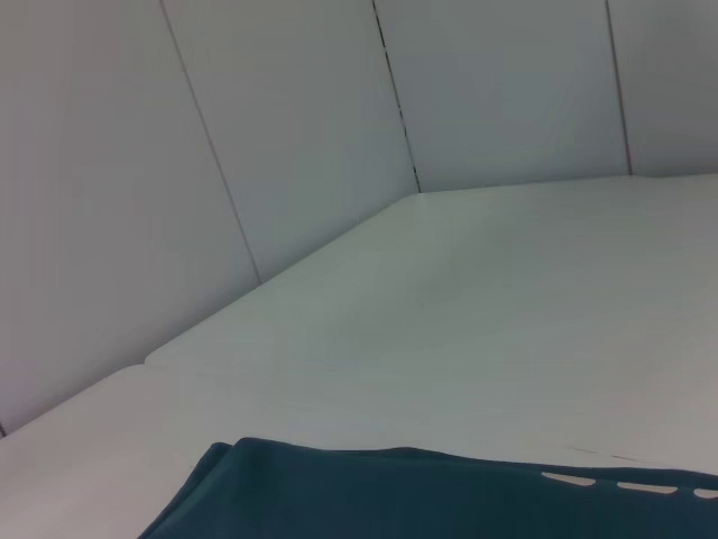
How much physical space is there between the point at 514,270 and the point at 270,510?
0.414 m

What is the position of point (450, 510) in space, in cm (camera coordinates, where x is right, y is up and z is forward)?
(5.3, -14.8, 42.5)

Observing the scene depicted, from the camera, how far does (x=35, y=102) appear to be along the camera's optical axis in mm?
751

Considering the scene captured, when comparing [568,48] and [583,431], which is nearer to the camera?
[583,431]

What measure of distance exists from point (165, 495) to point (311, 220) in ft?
1.941

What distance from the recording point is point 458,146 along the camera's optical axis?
1.130m

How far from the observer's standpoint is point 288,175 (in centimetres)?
102.2

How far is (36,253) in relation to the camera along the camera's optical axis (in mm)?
763

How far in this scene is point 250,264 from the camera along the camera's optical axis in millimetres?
984

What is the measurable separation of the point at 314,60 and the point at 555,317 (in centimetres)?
60.2

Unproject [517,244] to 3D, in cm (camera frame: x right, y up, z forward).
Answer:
(18.8, 3.4, 84.0)

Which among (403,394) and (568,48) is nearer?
(403,394)

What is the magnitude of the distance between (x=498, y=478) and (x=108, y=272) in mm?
569

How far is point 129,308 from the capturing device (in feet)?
2.787

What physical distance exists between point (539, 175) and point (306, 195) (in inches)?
14.17

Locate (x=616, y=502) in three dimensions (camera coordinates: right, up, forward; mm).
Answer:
(144, -132, 394)

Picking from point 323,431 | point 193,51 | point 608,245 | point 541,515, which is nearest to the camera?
point 541,515

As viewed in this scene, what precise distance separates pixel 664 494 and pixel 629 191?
592 millimetres

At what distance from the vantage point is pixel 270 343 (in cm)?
76.6

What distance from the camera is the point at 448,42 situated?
41.57 inches

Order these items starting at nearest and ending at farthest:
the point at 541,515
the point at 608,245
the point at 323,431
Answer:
the point at 541,515 < the point at 323,431 < the point at 608,245

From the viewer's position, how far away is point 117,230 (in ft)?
2.727
